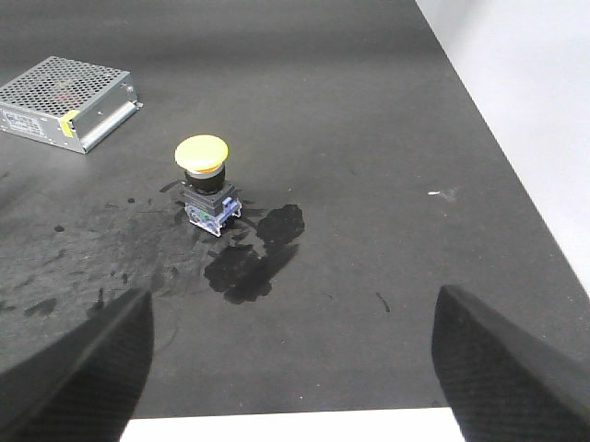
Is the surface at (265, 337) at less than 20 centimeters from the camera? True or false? false
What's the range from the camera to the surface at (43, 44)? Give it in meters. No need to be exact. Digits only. 0.64
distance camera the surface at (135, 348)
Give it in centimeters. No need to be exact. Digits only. 11
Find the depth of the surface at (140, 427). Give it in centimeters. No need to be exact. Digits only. 25
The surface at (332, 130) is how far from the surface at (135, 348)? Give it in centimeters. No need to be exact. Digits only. 40
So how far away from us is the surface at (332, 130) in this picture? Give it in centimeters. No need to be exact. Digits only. 48
